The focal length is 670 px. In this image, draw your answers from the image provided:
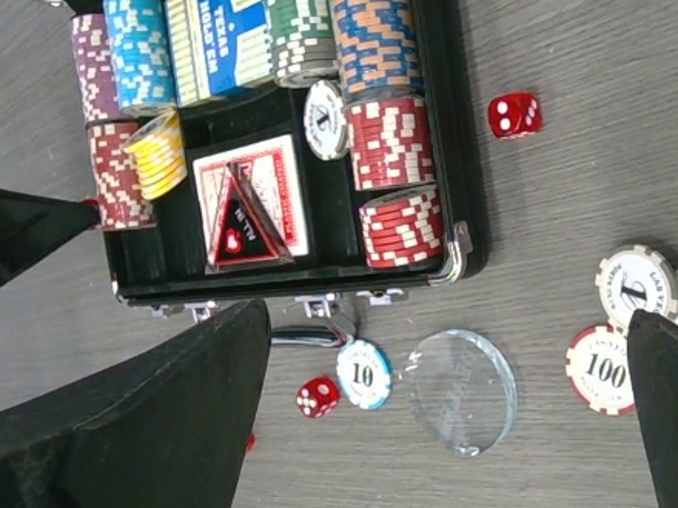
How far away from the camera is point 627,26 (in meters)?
0.26

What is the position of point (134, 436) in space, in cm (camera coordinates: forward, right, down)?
(9.6, -2.7, 2.5)

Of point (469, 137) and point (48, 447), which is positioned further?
point (469, 137)

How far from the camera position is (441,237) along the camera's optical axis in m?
0.30

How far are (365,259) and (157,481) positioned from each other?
0.808ft

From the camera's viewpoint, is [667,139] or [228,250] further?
[228,250]

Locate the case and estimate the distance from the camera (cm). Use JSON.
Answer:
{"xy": [459, 182], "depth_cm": 29.6}

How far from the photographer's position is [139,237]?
492 mm

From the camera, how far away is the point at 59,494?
0.08 m

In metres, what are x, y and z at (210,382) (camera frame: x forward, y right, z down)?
(0.123, -0.022, 0.023)

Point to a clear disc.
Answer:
[461,390]

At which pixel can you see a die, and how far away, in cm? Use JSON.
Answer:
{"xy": [318, 396], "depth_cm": 39.7}

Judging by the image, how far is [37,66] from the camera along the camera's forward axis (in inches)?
24.09

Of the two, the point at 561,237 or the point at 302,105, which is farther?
the point at 302,105

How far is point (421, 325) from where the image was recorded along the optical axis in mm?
352

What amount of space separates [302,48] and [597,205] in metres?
0.16

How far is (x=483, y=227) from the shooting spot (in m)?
0.31

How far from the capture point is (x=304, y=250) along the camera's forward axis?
36.9 cm

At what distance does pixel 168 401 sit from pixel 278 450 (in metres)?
0.36

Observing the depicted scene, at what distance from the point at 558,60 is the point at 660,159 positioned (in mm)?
63
